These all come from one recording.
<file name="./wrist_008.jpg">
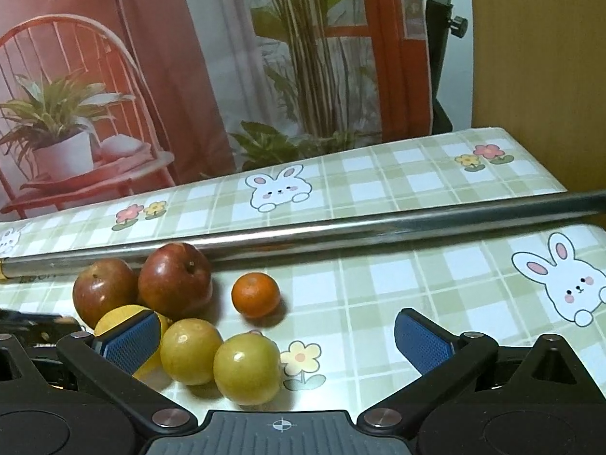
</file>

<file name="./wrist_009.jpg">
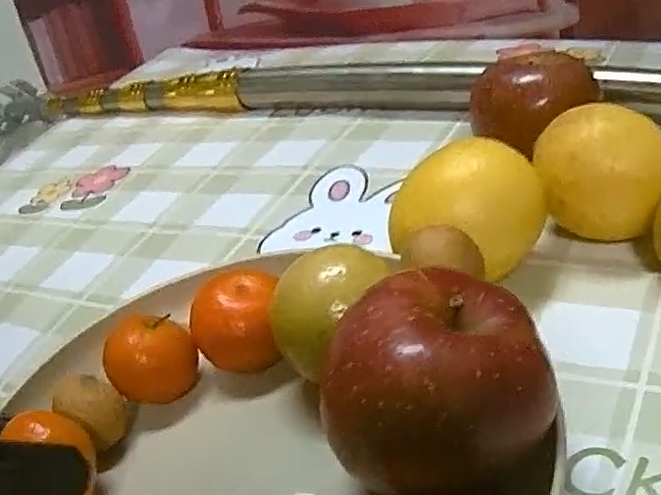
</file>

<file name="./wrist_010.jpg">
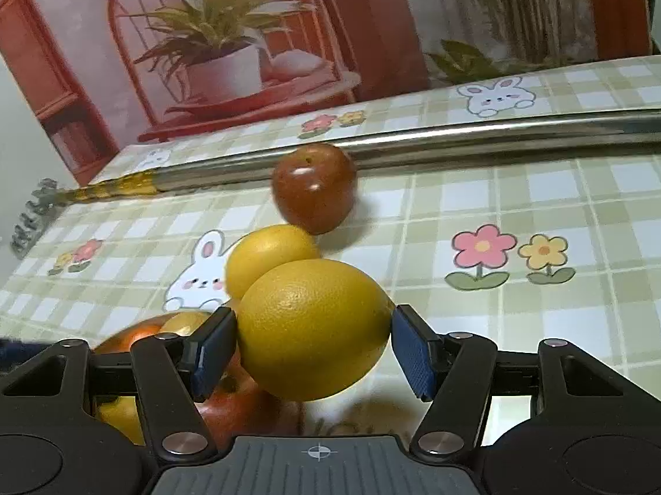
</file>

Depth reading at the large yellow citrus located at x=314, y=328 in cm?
12.3 centimetres
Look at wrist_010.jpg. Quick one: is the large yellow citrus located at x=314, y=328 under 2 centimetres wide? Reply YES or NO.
NO
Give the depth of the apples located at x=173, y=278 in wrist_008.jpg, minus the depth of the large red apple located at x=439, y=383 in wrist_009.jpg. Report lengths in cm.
9.4 centimetres
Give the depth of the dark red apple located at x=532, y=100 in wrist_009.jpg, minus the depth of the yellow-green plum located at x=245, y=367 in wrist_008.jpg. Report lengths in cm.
10.0 centimetres
